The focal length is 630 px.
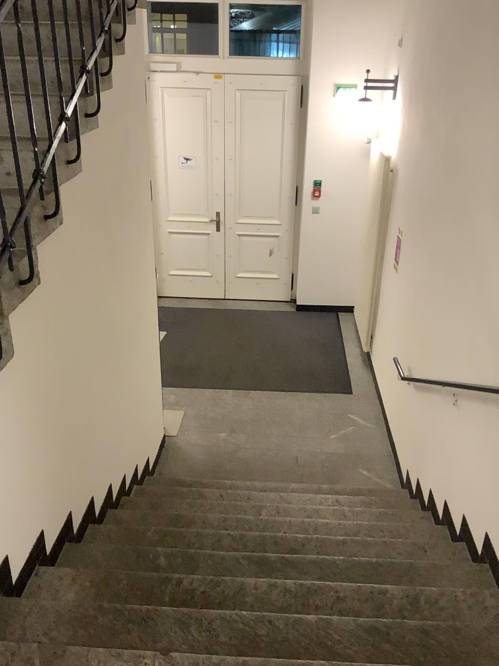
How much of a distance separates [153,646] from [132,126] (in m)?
2.98

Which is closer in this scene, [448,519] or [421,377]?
[448,519]

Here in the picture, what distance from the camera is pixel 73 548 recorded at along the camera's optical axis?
2.84 metres

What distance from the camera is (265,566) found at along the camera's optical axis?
270cm

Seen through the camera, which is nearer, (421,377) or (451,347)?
(451,347)

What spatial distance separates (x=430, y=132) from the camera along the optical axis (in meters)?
4.15

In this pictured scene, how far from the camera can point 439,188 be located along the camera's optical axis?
392 cm

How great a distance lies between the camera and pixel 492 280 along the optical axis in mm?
2876

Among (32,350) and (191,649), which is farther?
(32,350)

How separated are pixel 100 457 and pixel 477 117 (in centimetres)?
267

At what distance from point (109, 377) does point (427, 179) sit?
2.46 m

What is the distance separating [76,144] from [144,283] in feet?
5.88

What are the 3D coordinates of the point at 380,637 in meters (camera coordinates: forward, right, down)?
(2.09, 0.44, 1.02)

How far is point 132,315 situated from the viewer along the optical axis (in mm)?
4089

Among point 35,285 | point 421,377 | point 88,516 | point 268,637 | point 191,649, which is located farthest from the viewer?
point 421,377

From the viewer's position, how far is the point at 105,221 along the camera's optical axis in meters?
3.29

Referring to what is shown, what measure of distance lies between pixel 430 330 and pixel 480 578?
67.1 inches

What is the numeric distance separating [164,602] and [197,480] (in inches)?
85.9

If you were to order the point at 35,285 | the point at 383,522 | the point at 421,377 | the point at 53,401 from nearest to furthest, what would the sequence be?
the point at 35,285
the point at 53,401
the point at 383,522
the point at 421,377

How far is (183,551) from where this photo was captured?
284 centimetres

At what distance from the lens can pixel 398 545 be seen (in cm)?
304

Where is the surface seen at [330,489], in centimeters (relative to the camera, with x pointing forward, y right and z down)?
(429, 56, 107)

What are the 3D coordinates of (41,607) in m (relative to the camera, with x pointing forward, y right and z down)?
(2.19, -0.72, 0.95)
